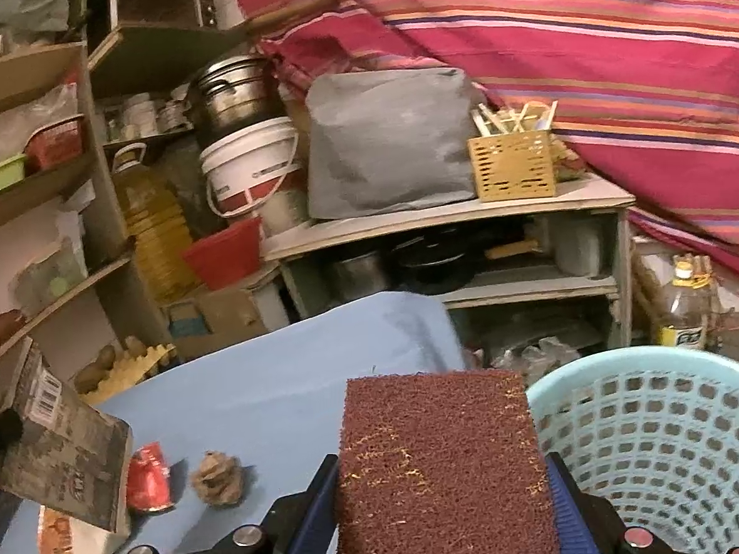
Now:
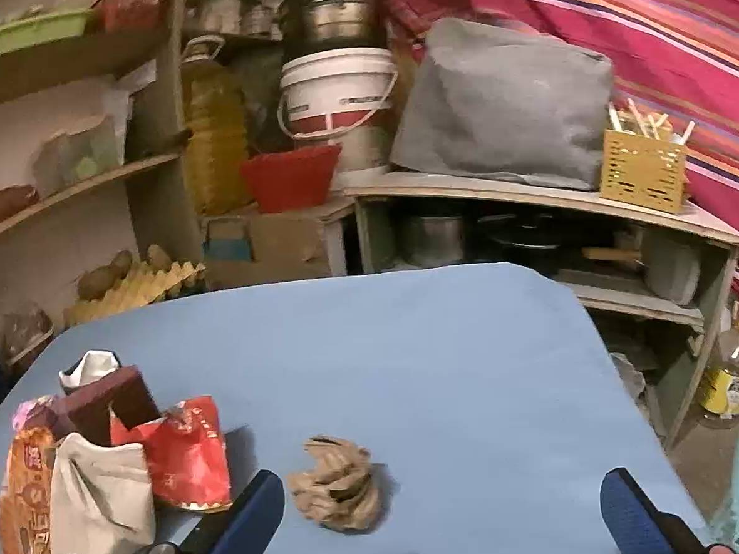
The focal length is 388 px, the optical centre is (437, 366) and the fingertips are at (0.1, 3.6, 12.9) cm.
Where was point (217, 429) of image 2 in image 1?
[160, 460]
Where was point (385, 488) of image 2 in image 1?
[249, 478]
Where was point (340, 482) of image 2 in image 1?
[210, 475]
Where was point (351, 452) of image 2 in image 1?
[220, 458]
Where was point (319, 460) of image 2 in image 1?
[202, 464]
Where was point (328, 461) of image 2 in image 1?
[206, 464]
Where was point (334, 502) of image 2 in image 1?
[207, 487]
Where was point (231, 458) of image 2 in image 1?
[173, 478]
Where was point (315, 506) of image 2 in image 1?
[201, 491]
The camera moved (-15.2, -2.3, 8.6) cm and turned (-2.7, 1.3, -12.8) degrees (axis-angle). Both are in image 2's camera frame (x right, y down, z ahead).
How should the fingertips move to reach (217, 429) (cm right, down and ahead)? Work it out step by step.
In image 1: (160, 460)
Lens distortion: too large to triangulate
Depth by eye: about 20.2 cm
Right of the camera: about -13.1 cm
Down from the camera: about 3.7 cm
Offset = (right, down, depth) - fingertips = (-13.1, 3.7, 20.2) - (0.1, 3.6, 12.9) = (-13.2, 0.1, 7.3) cm
Between the fingers? no
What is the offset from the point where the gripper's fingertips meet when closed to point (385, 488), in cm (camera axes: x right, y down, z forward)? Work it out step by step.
In image 1: (249, 478)
Lens distortion: too large to triangulate
Depth by eye: about 20.6 cm
Right of the camera: about -2.9 cm
Down from the camera: about 6.8 cm
Offset = (right, down, depth) - fingertips = (-2.9, 6.8, 20.6) - (0.1, 3.6, 12.9) = (-3.0, 3.2, 7.7) cm
Between the fingers? no
